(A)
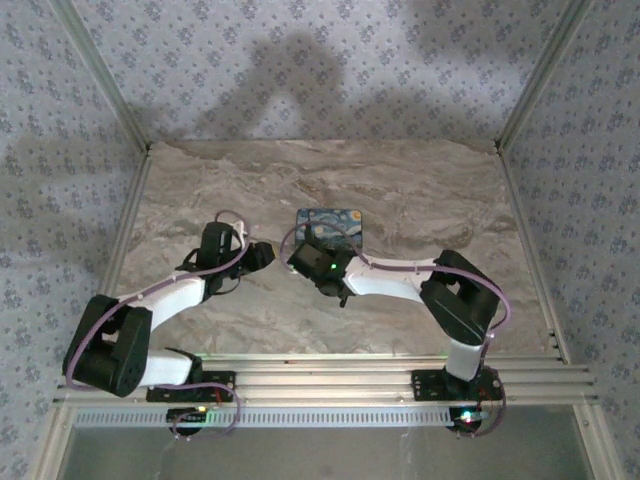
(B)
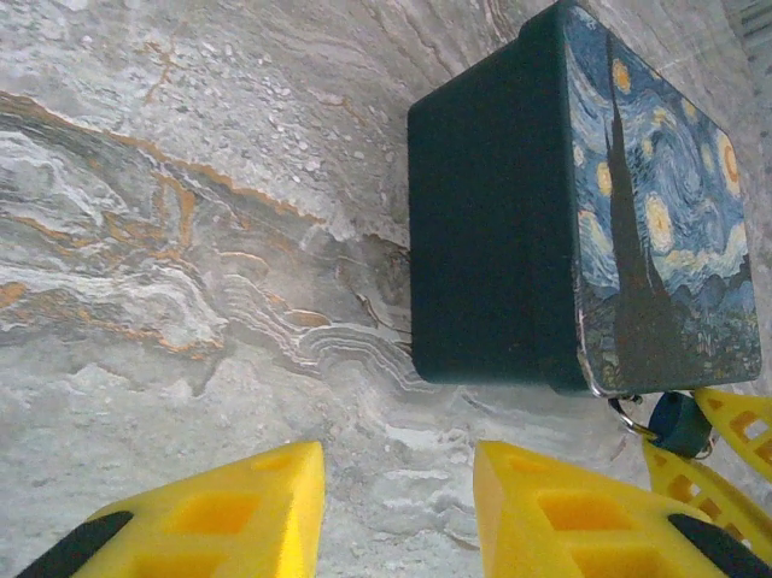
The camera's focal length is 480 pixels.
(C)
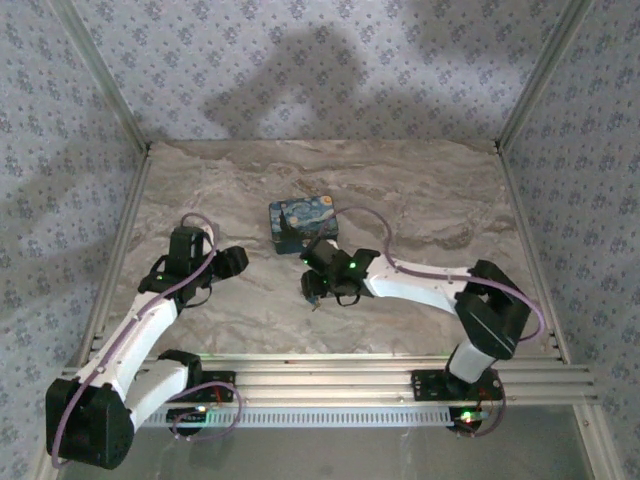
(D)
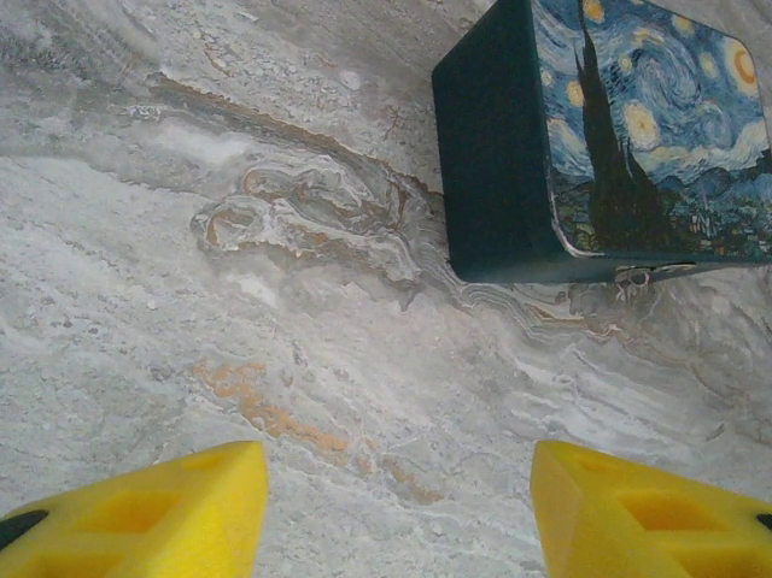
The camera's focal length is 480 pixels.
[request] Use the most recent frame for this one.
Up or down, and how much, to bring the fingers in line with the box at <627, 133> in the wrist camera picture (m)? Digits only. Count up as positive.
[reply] 0.045
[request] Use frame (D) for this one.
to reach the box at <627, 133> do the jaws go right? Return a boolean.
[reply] true
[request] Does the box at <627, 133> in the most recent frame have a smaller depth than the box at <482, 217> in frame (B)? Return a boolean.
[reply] false
